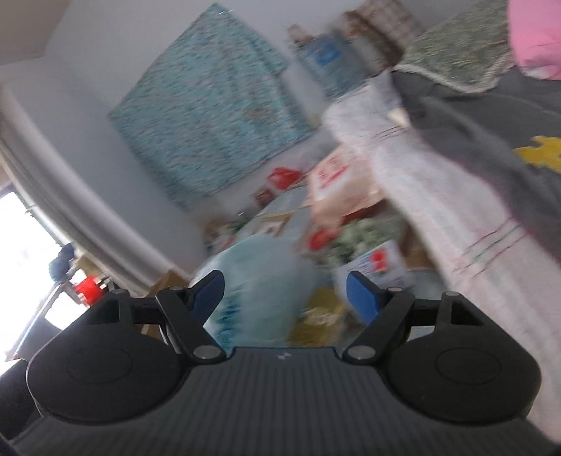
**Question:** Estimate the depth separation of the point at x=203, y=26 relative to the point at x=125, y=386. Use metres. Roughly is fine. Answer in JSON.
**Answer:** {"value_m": 1.3}

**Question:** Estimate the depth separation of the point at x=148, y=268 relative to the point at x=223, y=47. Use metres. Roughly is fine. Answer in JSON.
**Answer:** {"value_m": 0.3}

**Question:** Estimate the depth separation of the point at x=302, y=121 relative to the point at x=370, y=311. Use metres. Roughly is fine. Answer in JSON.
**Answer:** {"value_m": 1.5}

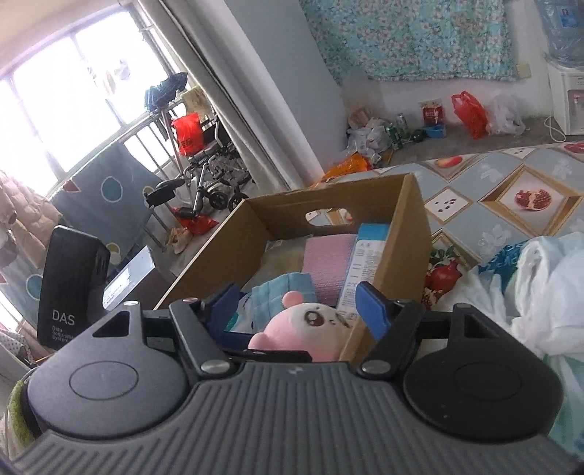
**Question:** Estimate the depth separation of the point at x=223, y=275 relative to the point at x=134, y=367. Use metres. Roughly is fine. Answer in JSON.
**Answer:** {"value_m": 0.4}

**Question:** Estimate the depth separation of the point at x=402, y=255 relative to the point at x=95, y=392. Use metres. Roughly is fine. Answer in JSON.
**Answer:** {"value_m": 0.2}

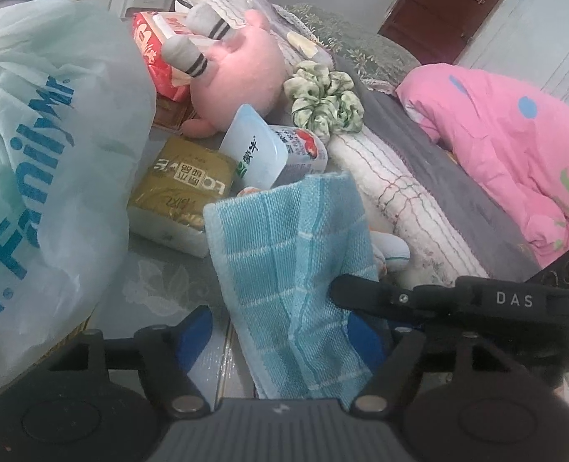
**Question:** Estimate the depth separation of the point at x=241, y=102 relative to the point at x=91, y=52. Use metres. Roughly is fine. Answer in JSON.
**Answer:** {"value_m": 0.1}

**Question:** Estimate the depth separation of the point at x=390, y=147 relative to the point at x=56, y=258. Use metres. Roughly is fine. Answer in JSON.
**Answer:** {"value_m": 0.2}

